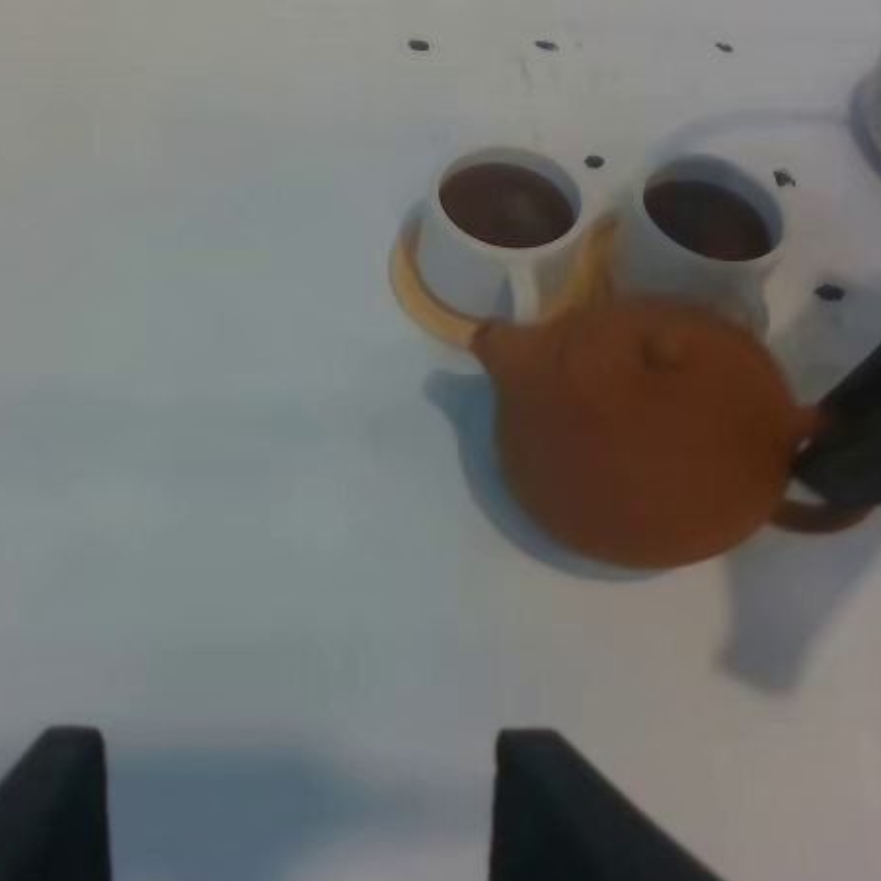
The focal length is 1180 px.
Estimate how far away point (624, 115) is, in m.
0.494
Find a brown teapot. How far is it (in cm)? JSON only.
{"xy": [650, 423], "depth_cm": 32.1}
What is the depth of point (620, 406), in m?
0.324
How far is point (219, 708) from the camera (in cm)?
33.0
